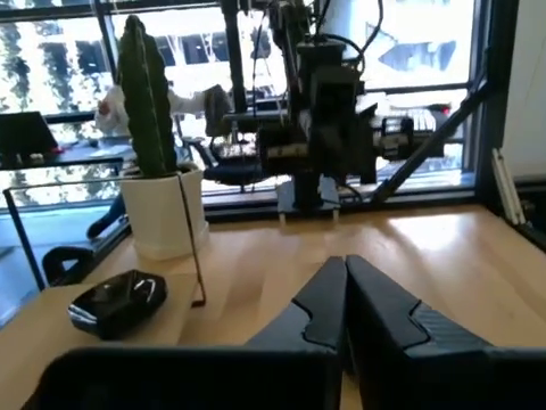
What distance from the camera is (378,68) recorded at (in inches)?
113.75

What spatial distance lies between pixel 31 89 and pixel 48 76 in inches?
6.73

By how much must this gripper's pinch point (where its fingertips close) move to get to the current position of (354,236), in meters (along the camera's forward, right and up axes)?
(0.535, 0.125, -0.036)

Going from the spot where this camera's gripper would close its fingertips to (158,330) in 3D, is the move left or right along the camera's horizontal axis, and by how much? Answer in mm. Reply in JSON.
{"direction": "left", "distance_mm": 136}

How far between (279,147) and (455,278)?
29.7 cm

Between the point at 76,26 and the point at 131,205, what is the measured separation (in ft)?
9.425

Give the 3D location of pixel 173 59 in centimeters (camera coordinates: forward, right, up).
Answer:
(292.9, -76.0, 112.0)

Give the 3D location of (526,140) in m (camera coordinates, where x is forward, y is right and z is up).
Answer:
(2.666, 1.964, 0.500)

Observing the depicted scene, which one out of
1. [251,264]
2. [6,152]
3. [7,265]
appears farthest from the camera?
[7,265]

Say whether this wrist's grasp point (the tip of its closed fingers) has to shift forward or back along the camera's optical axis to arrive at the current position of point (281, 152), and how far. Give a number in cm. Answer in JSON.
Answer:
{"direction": "forward", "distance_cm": 34.5}

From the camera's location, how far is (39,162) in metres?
1.853

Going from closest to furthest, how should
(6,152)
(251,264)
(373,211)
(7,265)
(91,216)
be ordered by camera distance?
(251,264)
(373,211)
(6,152)
(7,265)
(91,216)

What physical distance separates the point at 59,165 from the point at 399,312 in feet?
6.623

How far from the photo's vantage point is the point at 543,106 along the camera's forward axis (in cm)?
257.8

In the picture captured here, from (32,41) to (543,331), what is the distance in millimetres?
3531

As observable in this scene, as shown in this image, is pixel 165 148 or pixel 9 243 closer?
pixel 165 148

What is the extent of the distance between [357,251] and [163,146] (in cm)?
35.0

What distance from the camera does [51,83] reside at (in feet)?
9.778

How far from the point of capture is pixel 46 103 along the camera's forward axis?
302.5 centimetres

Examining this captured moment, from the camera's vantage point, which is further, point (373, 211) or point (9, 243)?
point (9, 243)

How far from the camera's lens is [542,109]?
101.74 inches

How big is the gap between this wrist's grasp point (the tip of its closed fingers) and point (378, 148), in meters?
0.371

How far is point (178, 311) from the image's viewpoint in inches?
16.36

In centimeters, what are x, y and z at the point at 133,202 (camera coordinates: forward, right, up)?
(59.3, -21.4, 0.4)

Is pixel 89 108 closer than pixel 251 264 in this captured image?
No

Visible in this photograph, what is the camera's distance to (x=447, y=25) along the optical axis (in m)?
2.738

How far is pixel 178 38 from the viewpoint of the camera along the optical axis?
288.2cm
